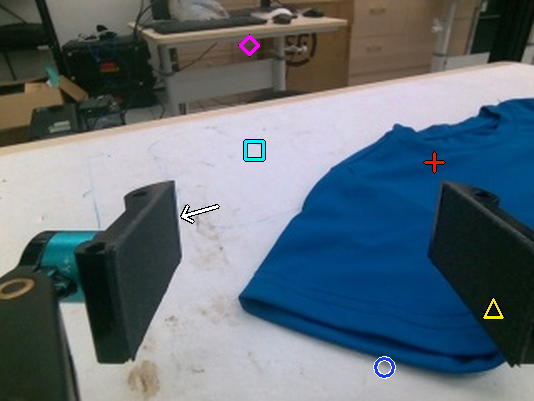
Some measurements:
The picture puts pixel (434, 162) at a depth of 0.274 m.
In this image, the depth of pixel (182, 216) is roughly 0.224 m.
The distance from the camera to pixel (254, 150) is 0.309 m.
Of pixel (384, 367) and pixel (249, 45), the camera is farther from pixel (249, 45).
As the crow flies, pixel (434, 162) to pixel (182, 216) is 0.191 m.
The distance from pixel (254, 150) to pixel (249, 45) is 1.783 m.
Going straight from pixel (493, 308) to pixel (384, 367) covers 0.066 m.
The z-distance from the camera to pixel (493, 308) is 0.082 m.
